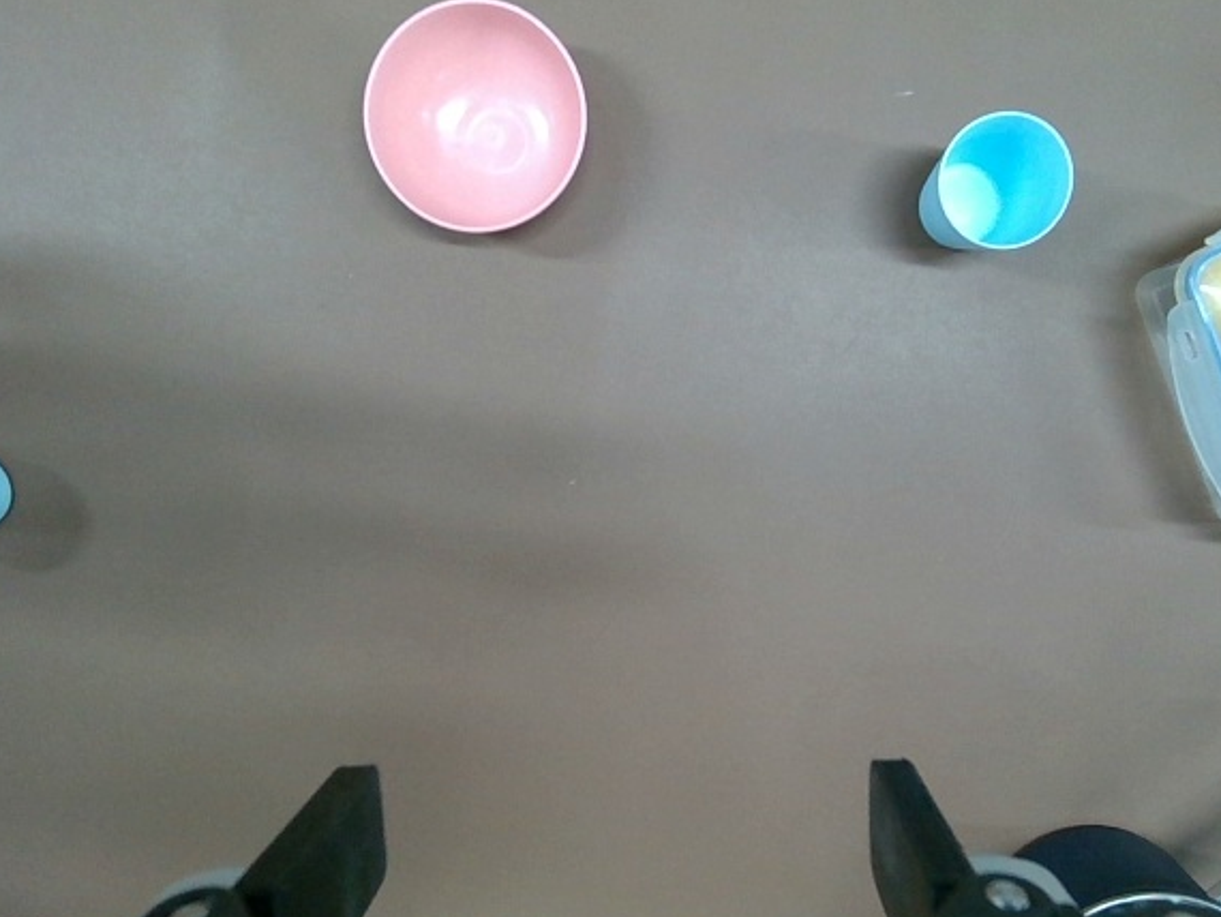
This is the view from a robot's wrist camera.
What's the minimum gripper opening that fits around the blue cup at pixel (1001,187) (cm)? 8.2 centimetres
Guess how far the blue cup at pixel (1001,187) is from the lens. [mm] 540 millimetres
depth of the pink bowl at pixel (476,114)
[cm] 53.8 centimetres
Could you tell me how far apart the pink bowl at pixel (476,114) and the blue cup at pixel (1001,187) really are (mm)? 346 millimetres
